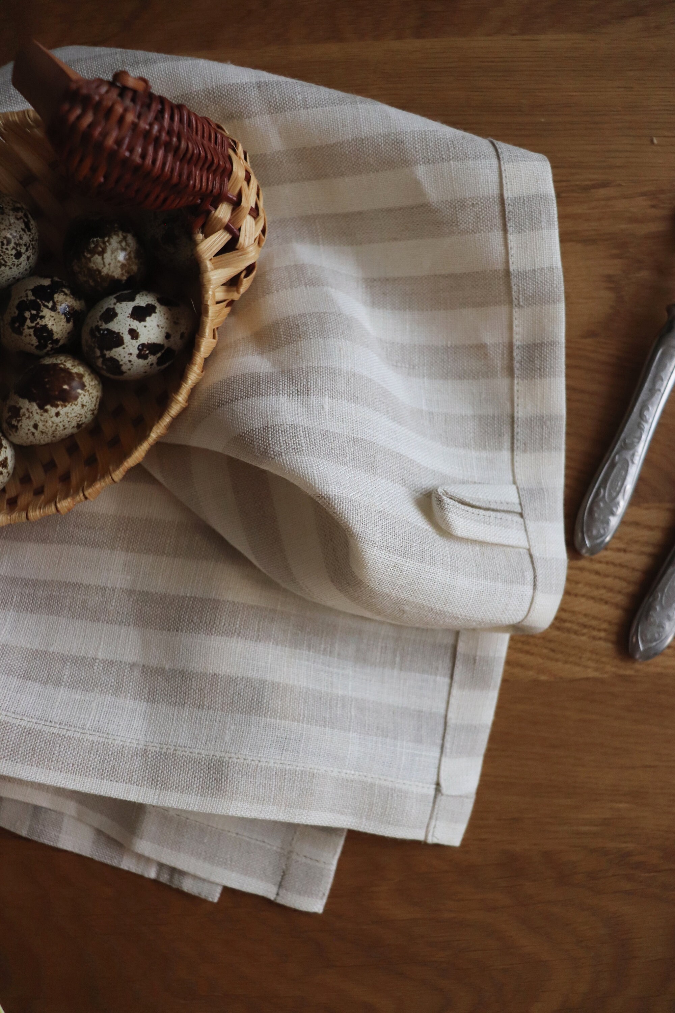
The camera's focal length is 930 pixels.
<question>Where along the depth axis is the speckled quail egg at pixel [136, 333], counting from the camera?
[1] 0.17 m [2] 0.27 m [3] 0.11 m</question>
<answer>[2] 0.27 m</answer>
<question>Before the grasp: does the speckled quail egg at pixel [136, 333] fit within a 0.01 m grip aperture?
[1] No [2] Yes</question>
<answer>[1] No</answer>
